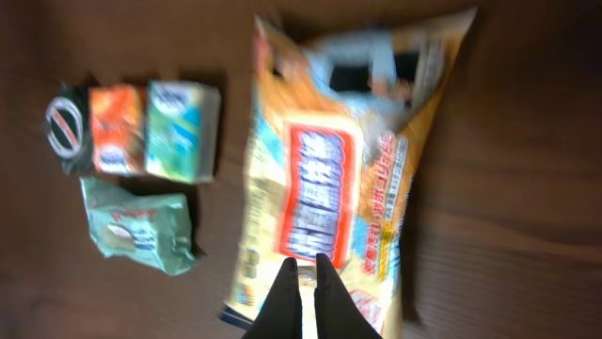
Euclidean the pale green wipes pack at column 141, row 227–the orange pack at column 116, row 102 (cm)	10.9
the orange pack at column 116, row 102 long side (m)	0.075
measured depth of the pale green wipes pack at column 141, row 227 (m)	0.243
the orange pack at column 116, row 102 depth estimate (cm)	25.8
